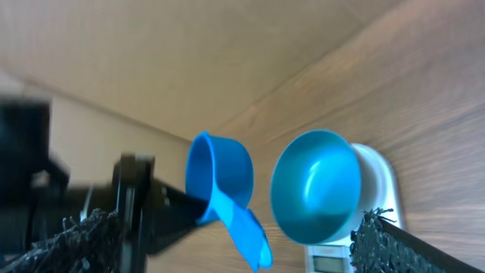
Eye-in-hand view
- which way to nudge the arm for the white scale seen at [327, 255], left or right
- right
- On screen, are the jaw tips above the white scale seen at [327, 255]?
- yes
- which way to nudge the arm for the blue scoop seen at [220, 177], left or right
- left
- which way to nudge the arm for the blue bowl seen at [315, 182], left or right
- right
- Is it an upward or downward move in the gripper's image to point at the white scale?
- down
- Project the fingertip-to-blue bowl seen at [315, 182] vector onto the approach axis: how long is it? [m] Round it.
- 0.28 m
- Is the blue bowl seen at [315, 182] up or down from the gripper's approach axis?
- down
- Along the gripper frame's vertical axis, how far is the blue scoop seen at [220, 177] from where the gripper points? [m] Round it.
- down 0.05 m
